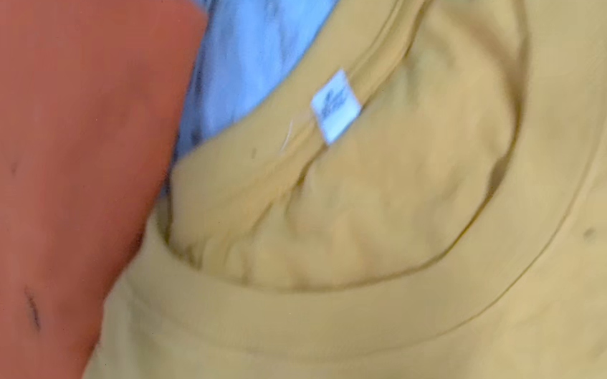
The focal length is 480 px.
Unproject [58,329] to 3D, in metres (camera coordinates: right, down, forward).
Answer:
(-0.083, 0.047, 0.182)

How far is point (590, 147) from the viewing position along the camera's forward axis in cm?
11.4

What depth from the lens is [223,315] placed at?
0.508ft

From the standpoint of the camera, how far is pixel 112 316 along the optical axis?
171mm

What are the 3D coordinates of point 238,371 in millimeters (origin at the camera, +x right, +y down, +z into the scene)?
(-20, 55, 153)

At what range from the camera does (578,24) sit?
11.2cm

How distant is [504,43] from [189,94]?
0.107 metres

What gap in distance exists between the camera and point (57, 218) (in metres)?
0.178

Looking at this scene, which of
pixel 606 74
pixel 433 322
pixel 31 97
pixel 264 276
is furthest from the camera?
pixel 31 97

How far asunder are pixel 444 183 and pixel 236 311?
0.074 meters

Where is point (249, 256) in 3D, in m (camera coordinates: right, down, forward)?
(-0.016, 0.021, 0.158)

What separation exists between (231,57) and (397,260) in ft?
0.281

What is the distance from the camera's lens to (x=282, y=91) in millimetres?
161

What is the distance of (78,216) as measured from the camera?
6.89 inches

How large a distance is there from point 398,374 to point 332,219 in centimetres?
4.8

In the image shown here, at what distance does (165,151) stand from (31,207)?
5.1 centimetres

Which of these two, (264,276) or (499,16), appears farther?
(264,276)

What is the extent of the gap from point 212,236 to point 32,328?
77 millimetres

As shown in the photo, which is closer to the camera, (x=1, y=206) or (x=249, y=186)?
(x=249, y=186)

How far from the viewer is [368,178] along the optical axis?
0.469 feet

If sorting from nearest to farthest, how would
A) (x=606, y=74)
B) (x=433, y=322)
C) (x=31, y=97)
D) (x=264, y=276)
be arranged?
1. (x=606, y=74)
2. (x=433, y=322)
3. (x=264, y=276)
4. (x=31, y=97)

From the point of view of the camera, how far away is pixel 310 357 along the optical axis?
0.477 ft

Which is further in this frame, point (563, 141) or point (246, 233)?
point (246, 233)
